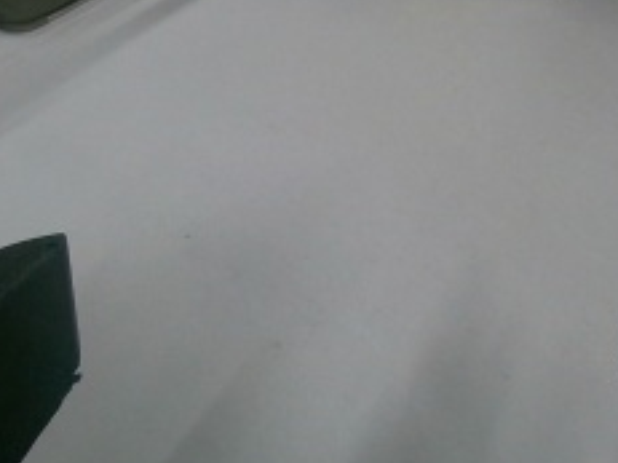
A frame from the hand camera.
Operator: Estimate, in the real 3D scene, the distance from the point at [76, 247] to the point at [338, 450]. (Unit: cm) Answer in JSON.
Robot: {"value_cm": 8.4}
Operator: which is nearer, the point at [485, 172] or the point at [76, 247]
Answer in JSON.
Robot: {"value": "point at [76, 247]"}
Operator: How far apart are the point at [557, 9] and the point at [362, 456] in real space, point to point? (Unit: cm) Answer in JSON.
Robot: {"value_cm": 22.3}
